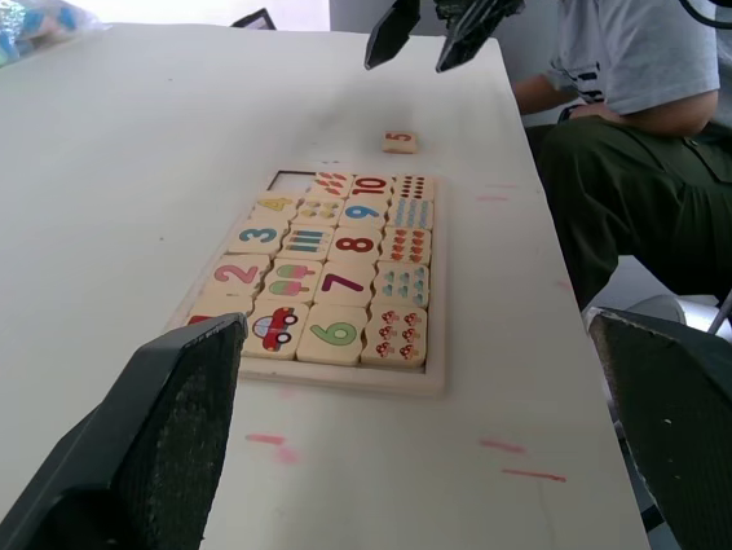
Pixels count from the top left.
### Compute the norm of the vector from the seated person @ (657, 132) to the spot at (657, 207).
~12.8 cm

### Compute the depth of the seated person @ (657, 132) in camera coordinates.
~83.6 cm

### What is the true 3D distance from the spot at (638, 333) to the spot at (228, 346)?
~7.3 cm

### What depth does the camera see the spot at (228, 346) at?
~9.5 cm

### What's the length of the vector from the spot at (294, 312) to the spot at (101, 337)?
~8.8 cm

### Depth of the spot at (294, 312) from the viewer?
~24.6 cm

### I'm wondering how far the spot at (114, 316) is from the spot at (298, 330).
~8.9 cm

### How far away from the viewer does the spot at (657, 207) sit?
~81.9 cm

